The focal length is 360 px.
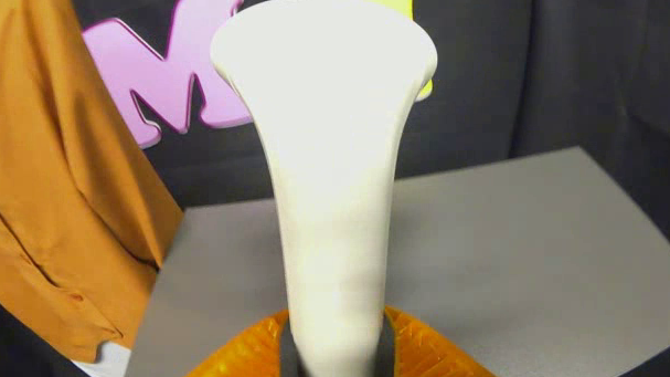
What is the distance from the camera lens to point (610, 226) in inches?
10.82

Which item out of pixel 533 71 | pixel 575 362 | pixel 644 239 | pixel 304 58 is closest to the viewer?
pixel 304 58

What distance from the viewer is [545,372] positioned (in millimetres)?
191

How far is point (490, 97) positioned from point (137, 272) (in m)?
0.73

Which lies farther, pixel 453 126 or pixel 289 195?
pixel 453 126

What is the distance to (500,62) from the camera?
2.137 feet

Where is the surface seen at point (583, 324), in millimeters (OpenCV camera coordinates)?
(188, 126, 211)

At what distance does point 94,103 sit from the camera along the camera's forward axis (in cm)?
25.6

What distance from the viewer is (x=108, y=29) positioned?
516mm

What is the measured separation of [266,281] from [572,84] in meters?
0.73

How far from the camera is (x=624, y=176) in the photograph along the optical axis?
0.61 metres

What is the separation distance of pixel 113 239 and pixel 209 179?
469 mm

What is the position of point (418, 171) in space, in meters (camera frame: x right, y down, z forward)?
(0.192, -0.042, 0.812)

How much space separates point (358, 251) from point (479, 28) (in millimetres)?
673

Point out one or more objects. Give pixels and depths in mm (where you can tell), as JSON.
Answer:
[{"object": "grey tabletop", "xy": [510, 251], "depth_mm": 288}, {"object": "black cloth wall", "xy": [618, 21], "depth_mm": 451}, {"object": "white garment steamer", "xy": [333, 186], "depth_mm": 109}, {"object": "orange-brown shirt", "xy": [11, 165]}]

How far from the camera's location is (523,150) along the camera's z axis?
79.5 centimetres

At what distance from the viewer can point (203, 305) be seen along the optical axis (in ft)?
0.98

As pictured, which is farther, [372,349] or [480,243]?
[480,243]
